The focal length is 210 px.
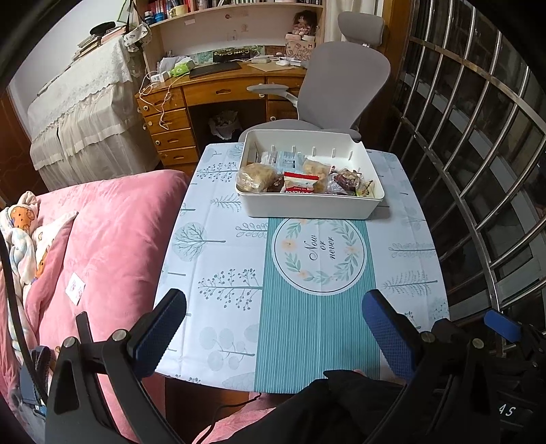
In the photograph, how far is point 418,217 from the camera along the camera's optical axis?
1.512 ft

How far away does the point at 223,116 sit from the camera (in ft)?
4.73

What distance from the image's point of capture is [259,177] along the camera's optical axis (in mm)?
395

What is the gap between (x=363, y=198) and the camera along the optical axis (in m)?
0.38

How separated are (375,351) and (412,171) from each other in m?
0.69

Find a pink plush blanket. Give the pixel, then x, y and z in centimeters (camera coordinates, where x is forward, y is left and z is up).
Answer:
(109, 232), at (58.7, 57.6, -0.5)

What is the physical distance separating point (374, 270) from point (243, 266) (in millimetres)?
263

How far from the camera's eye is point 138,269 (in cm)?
53.5

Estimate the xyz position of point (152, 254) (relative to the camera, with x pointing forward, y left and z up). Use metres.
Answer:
(0.584, 0.373, -0.071)

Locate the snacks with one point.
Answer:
(300, 178)

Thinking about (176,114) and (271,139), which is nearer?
(271,139)

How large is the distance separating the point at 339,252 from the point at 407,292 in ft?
0.58

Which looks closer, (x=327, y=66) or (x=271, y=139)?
(x=271, y=139)

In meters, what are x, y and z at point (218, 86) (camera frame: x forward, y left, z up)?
(0.943, 0.294, 0.804)

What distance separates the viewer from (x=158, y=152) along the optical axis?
1.31 metres

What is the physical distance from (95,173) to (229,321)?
1717mm

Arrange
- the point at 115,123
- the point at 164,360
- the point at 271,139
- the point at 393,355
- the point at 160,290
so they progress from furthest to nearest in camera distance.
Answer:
1. the point at 115,123
2. the point at 271,139
3. the point at 160,290
4. the point at 164,360
5. the point at 393,355

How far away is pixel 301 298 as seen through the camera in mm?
365

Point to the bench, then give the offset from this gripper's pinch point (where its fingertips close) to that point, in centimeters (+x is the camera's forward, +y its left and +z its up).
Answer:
(218, 260), offset (27.6, 10.5, -2.2)

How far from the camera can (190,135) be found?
3.998 ft
